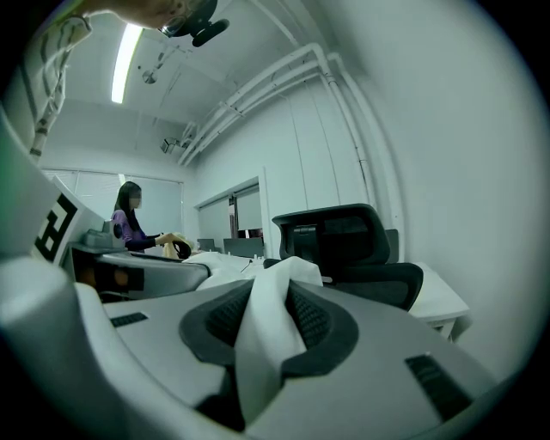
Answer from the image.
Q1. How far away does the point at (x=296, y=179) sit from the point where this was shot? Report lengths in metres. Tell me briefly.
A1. The point at (x=296, y=179) has a depth from the camera of 1.274 metres.

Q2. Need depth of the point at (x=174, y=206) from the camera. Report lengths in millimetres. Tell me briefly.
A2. The distance from the camera to the point at (x=174, y=206) is 2384 millimetres.

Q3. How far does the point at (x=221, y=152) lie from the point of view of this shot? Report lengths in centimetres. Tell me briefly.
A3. From the viewpoint of this photo, the point at (x=221, y=152) is 208.7 centimetres away.

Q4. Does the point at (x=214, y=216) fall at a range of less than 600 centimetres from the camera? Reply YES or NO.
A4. YES

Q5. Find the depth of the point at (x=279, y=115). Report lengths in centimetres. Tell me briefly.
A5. The distance between the lens and the point at (x=279, y=115) is 137.6 centimetres.

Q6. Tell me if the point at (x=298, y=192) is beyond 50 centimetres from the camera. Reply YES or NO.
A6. YES

